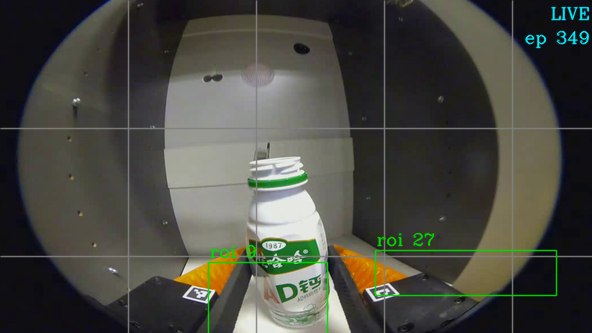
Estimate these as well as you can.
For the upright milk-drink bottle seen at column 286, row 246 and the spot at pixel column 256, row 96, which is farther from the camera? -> The spot at pixel column 256, row 96 lies farther out.
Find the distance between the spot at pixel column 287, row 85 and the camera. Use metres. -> The spot at pixel column 287, row 85 sits about 0.324 m away.
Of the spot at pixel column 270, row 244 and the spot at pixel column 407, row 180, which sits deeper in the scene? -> The spot at pixel column 407, row 180 is the farther one.
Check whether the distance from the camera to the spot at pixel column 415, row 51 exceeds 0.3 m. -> no
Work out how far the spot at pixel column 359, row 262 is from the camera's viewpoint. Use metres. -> The depth is 0.105 m.
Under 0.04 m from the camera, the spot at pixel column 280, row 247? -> no
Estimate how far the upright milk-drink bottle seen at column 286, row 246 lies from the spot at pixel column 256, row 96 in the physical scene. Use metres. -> My estimate is 0.300 m.
